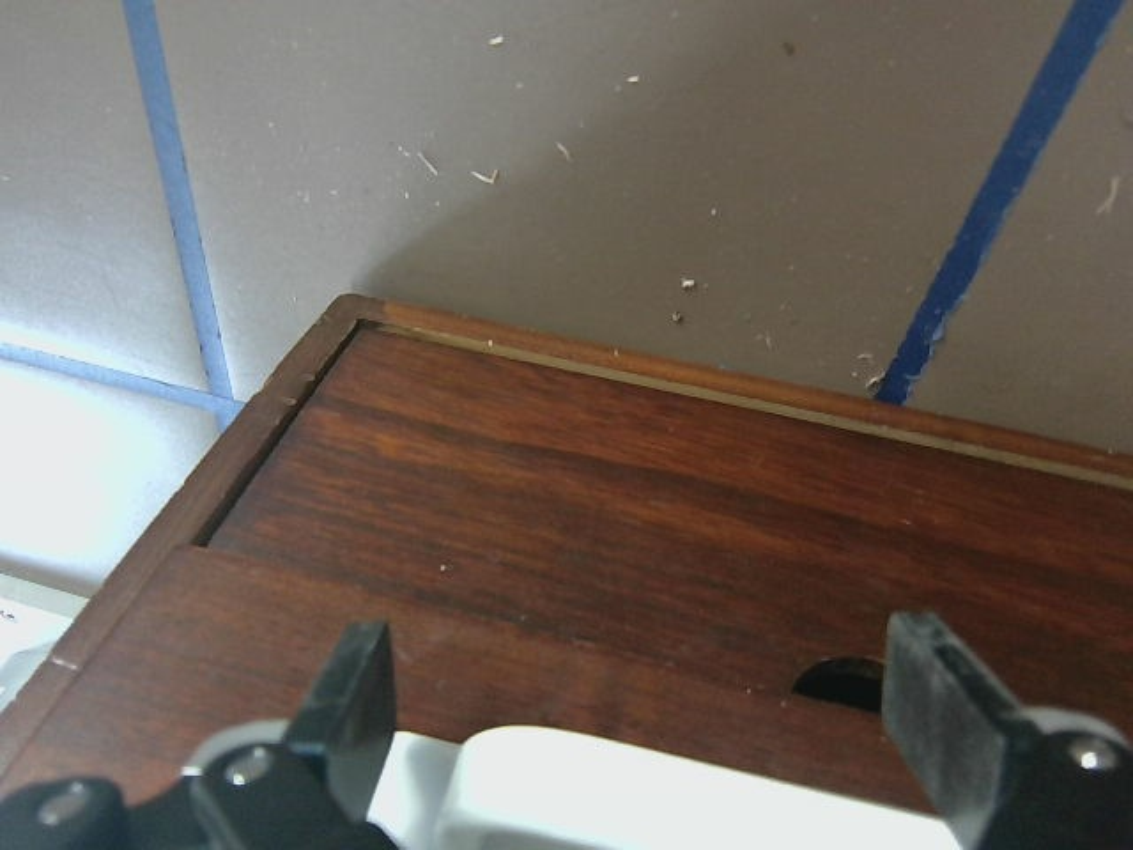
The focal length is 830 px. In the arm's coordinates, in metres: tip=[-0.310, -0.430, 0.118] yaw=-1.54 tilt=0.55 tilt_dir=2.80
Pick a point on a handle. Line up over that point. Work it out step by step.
Handle: at (602, 780)
Spot straight below the gripper: (711, 289)
Offset right in the image ≈ -0.004 m
Offset up in the image ≈ -0.028 m
Image right, in the arm's axes = (cos(yaw), sin(yaw)) = (cos(-1.54), sin(-1.54)) = (0.031, -1.000)
Image up, in the arm's axes = (-sin(yaw), cos(yaw)) = (1.000, 0.031)
Move = offset right · image right + offset up · image up = -0.004 · (0.031, -1.000) + (-0.028) · (1.000, 0.031) = (-0.028, 0.003) m
Target = tip + move = (-0.310, -0.430) + (-0.028, 0.003) = (-0.338, -0.427) m
Distance to move = √((-0.028)² + 0.003²) = 0.028 m
Already lined up (within 0.02 m)? 0.028 ≥ 0.02, so no
